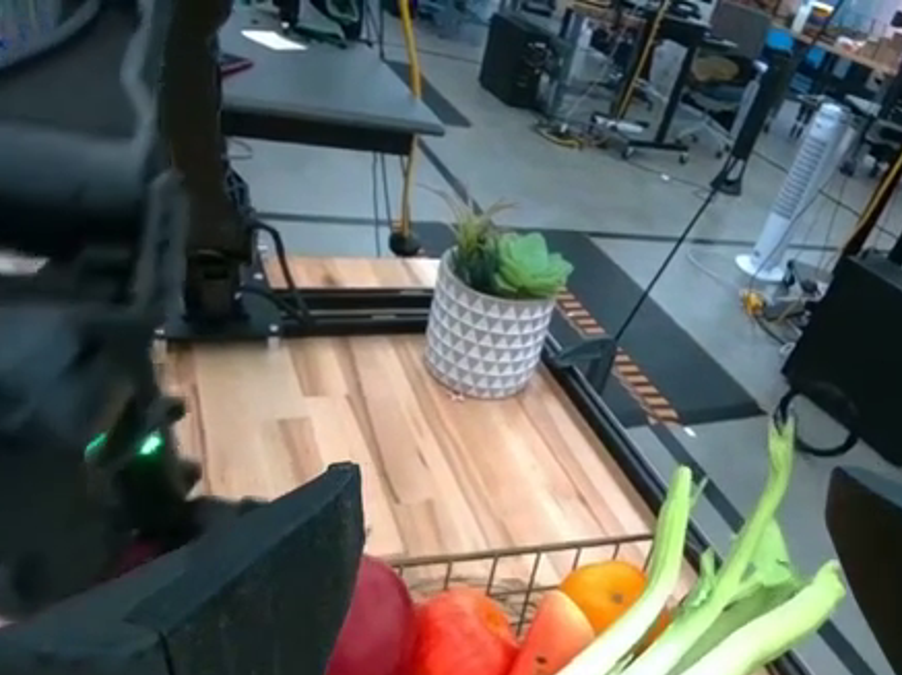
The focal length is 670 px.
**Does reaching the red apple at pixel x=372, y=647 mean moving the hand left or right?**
left

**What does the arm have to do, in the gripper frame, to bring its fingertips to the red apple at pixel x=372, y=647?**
left 8.7 centimeters; down 16.2 centimeters; forward 14.0 centimeters

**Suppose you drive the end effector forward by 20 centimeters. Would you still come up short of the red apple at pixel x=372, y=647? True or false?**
false

